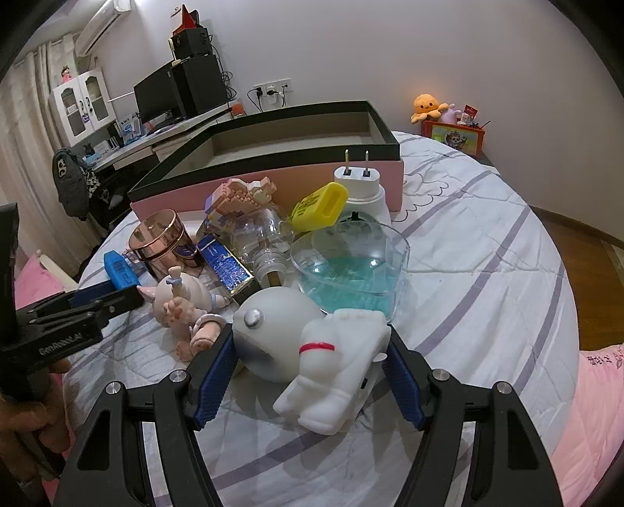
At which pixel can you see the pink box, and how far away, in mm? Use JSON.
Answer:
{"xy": [273, 156], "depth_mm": 171}

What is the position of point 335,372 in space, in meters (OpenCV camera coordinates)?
(0.009, 0.034, 0.072)

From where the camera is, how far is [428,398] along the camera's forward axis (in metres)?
0.06

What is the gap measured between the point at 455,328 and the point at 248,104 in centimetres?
161.3

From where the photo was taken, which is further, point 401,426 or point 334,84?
point 334,84

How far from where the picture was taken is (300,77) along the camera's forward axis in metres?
1.05

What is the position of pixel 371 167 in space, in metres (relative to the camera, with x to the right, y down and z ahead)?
(0.048, -0.075, 0.166)

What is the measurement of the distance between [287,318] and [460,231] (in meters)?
0.15

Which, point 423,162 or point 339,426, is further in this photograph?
point 423,162

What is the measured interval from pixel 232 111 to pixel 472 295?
1.54m

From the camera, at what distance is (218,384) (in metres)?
0.08

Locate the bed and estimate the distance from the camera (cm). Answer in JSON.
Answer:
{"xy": [488, 273], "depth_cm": 12.8}

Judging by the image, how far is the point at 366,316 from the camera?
0.304 feet

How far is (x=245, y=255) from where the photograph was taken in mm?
168

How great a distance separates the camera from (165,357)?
0.13 meters

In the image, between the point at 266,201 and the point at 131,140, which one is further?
the point at 131,140

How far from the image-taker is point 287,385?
0.357 feet

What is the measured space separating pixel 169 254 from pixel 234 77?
156.2 centimetres

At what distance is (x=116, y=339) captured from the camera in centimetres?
14.0
